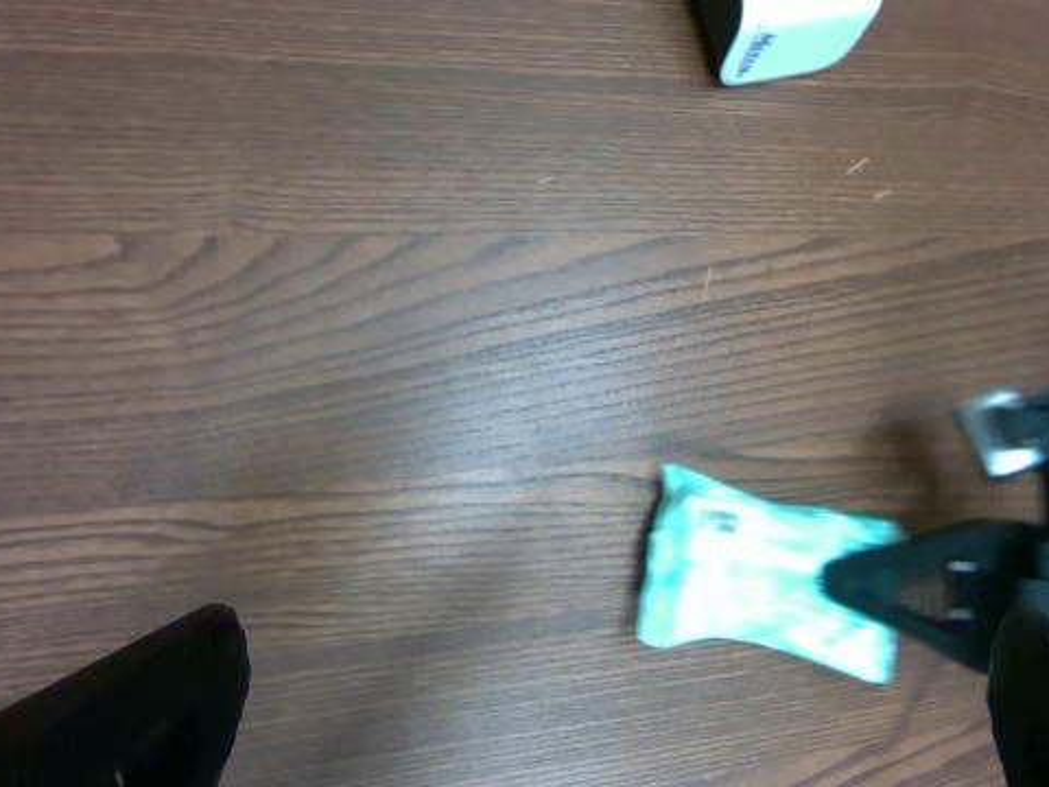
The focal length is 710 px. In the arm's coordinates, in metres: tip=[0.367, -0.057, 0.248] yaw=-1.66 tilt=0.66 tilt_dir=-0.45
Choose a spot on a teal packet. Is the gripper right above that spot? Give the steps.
Teal packet: pixel (741, 549)
Spot straight below the gripper: (460, 546)
Offset right in the image ~ 0.137 m
Offset up in the image ~ -0.001 m
Image right, in the arm's axes = (cos(yaw), sin(yaw)) = (cos(-1.66), sin(-1.66)) = (-0.089, -0.996)
Image up, in the arm's axes = (-sin(yaw), cos(yaw)) = (0.996, -0.089)
Move = offset right * image right + offset up * image up = 0.137 * (-0.089, -0.996) + (-0.001) * (0.996, -0.089) = (-0.013, -0.136) m
Target = tip + move = (0.367, -0.057) + (-0.013, -0.136) = (0.354, -0.193) m
Length of the move = sqrt((-0.013)**2 + (-0.136)**2) = 0.137 m
Lined up (within 0.02 m)? 0.137 >= 0.02, so no
